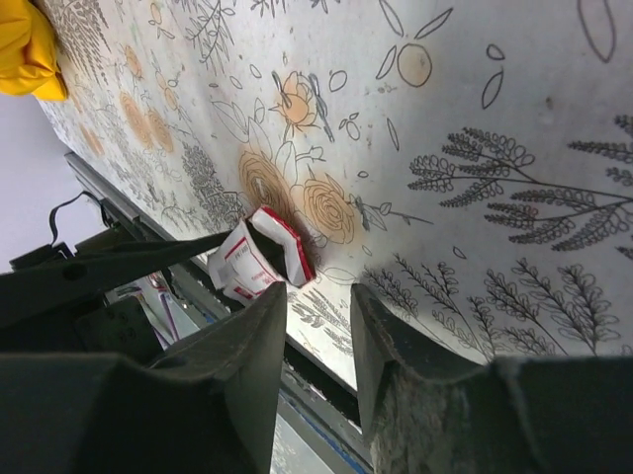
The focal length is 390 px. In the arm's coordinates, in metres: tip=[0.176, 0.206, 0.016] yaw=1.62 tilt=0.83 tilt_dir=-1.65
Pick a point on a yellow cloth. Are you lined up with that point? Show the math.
Yellow cloth: pixel (30, 69)
Going straight down, the gripper lands at: (341, 272)
Offset right in the image ≈ -0.307 m
Offset up in the image ≈ 0.006 m
Image right, in the arm's axes = (cos(yaw), sin(yaw)) = (cos(1.62), sin(1.62)) = (-0.049, 0.999)
Image up, in the arm's axes = (-sin(yaw), cos(yaw)) = (-0.999, -0.049)
Move = offset right × image right + offset up × image up = -0.307 × (-0.049, 0.999) + 0.006 × (-0.999, -0.049) = (0.009, -0.307) m
Goal = tip + move = (0.176, 0.206) + (0.009, -0.307) = (0.185, -0.101) m
Length of the move = √(0.009² + (-0.307)²) = 0.307 m
Lined up (within 0.02 m)? 0.307 ≥ 0.02, so no
